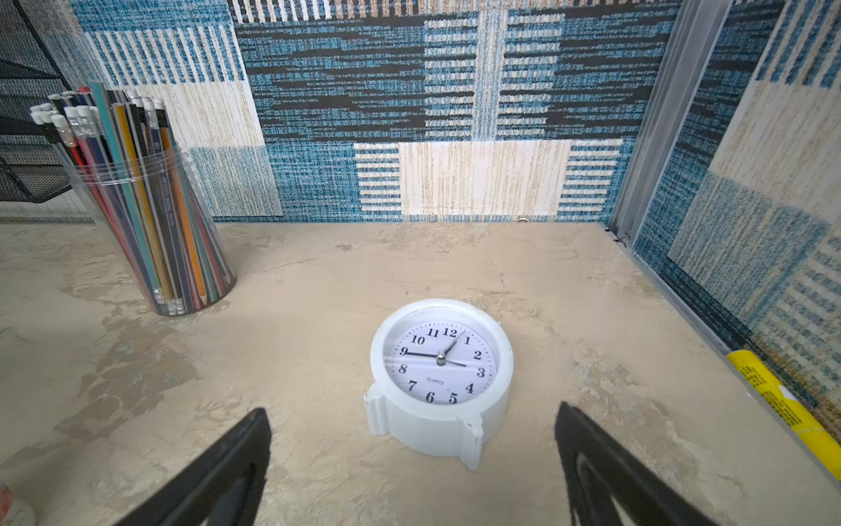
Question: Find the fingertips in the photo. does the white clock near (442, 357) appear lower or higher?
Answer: higher

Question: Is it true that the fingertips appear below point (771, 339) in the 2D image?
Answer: yes

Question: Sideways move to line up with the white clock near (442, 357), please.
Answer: right 19 mm

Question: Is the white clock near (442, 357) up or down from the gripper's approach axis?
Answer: down

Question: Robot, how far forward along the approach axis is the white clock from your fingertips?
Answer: 111 mm

